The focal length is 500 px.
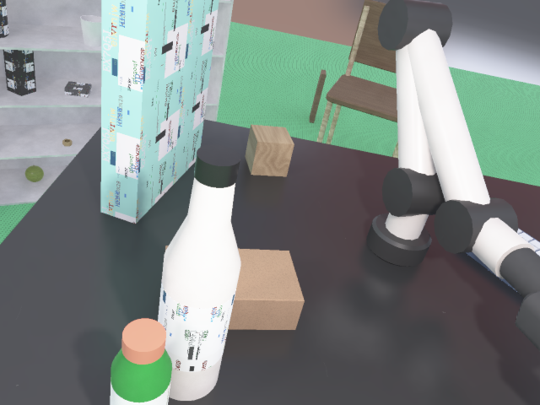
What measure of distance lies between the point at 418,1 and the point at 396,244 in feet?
0.995

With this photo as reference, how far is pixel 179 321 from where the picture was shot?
15.12 inches

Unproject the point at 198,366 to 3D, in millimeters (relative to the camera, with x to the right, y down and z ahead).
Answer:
(-59, 137, 413)

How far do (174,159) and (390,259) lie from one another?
32.3 centimetres

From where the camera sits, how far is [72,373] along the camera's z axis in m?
0.437

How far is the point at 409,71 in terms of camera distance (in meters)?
0.616

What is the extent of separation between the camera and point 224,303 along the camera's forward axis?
384mm

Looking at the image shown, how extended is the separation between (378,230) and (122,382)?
16.07 inches

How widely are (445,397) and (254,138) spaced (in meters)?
0.451

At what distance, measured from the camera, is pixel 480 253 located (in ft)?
1.798

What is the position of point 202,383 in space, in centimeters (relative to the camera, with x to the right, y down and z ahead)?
(-5.9, 15.7, 42.9)

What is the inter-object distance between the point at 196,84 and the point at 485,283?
0.473 meters

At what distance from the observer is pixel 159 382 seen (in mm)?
352

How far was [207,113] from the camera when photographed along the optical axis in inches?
87.46

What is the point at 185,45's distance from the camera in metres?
0.604

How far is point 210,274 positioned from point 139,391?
0.308ft

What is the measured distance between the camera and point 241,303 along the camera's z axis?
494 mm

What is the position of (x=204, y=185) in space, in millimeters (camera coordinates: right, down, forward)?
(-44, -12, 335)
